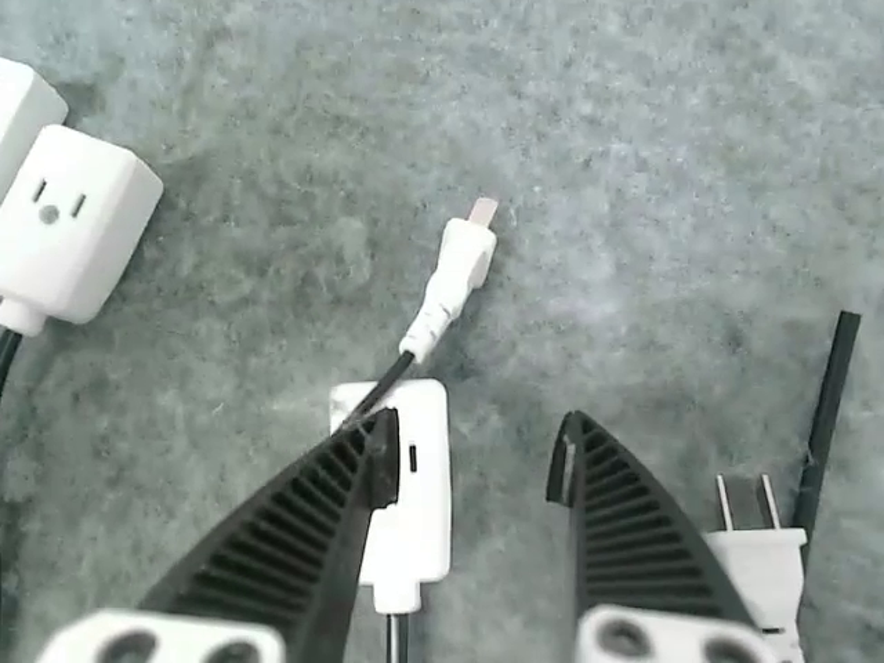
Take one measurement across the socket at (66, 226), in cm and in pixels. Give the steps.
Physical size ≈ 4.9 cm
Opposite edges: (28, 304), (108, 144)
Apparent size = √((108 − 28)² + (304 − 144)²) = 179 px
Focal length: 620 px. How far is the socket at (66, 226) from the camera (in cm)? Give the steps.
Depth = focal length × physical size / apparent size = 620 × 4.9 / 179 = 17.0 cm
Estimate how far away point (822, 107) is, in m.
0.199
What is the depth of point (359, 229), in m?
0.188
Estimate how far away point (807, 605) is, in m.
0.164
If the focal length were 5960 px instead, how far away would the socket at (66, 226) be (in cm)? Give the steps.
Depth = focal length × physical size / apparent size = 5960 × 4.9 / 179 = 163.2 cm
